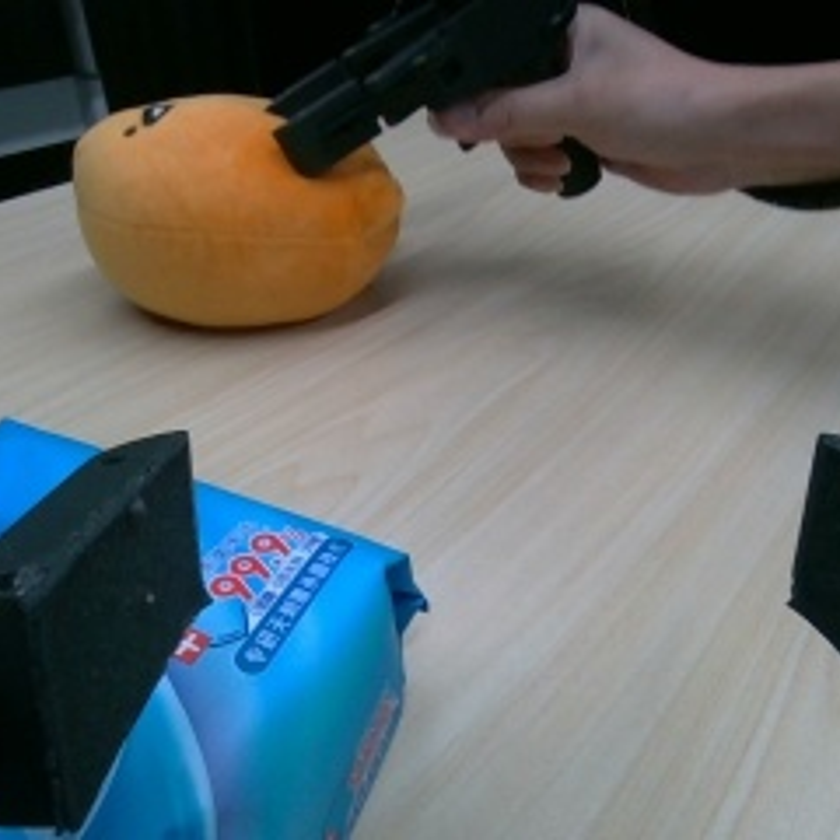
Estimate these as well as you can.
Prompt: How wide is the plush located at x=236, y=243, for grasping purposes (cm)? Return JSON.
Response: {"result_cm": 9.9}

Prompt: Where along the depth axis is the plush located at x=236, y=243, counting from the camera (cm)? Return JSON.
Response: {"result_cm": 32.1}

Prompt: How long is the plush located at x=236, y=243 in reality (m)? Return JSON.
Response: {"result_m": 0.142}

